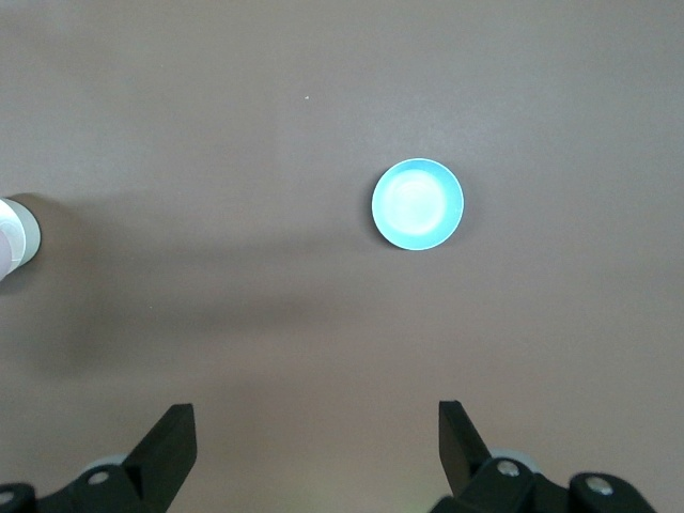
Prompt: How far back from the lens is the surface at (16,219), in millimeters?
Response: around 538mm

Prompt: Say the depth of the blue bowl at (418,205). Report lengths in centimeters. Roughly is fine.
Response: around 57cm

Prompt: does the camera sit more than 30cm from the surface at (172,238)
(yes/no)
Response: yes

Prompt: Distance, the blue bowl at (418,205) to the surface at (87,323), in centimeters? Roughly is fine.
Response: around 52cm

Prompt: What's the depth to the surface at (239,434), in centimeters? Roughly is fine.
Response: around 65cm

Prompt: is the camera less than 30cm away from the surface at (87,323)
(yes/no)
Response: no

